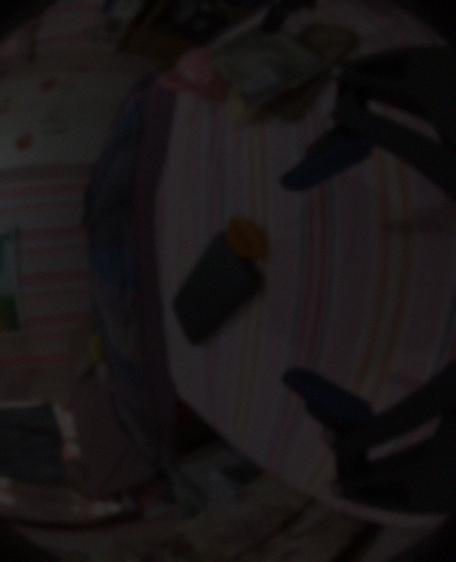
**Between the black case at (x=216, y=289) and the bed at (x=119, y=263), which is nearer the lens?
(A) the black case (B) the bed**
(A) the black case

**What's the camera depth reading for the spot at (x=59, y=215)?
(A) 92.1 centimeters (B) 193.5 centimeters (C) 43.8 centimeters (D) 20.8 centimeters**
(B) 193.5 centimeters

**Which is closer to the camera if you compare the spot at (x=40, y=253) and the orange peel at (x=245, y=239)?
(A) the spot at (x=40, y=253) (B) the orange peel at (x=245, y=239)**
(B) the orange peel at (x=245, y=239)

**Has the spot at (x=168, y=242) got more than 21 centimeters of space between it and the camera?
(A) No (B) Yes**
(B) Yes

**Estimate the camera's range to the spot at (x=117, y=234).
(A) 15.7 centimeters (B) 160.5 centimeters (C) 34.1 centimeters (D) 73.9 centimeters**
(D) 73.9 centimeters

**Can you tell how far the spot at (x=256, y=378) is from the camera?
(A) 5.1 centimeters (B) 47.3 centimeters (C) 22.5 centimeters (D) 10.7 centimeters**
(C) 22.5 centimeters

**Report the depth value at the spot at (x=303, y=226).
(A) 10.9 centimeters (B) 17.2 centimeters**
(B) 17.2 centimeters

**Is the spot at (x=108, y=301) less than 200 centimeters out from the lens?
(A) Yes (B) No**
(A) Yes

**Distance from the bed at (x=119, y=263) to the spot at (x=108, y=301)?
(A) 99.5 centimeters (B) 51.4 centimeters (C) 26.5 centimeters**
(C) 26.5 centimeters

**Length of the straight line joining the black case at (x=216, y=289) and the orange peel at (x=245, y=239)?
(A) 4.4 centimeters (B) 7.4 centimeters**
(B) 7.4 centimeters

